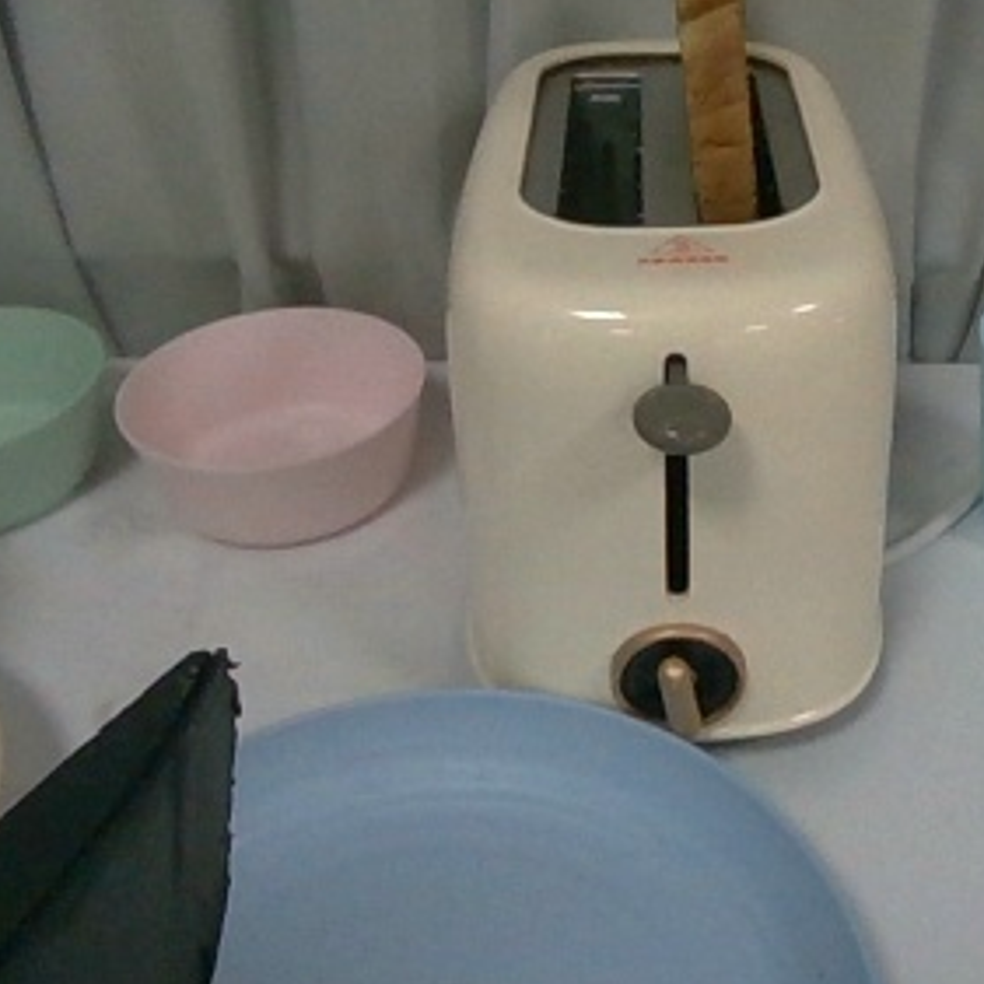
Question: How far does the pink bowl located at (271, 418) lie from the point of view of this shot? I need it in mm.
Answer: 590 millimetres

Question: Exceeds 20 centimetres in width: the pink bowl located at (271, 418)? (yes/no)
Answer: no

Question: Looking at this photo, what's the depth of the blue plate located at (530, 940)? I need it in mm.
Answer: 370 millimetres

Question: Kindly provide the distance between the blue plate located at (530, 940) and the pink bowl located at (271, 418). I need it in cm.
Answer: 28.4 centimetres

